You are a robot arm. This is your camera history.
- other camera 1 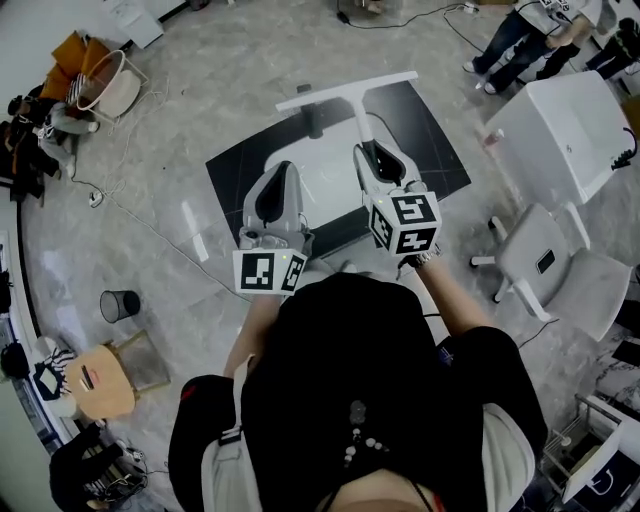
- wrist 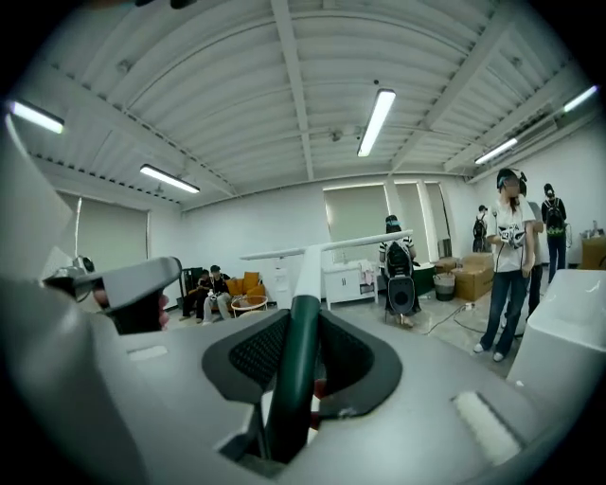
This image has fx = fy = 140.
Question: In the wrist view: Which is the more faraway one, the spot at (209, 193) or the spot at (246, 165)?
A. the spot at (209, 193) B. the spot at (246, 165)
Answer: A

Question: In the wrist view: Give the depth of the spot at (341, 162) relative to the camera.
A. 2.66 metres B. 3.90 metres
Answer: A

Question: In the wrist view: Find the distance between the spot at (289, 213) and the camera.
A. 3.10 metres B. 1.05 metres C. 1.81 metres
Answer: A

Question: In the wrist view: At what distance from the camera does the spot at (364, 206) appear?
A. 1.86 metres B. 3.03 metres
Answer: B

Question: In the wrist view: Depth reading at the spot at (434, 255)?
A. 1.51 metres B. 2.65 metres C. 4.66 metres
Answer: B

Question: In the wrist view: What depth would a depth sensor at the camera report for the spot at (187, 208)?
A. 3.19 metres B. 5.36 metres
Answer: A

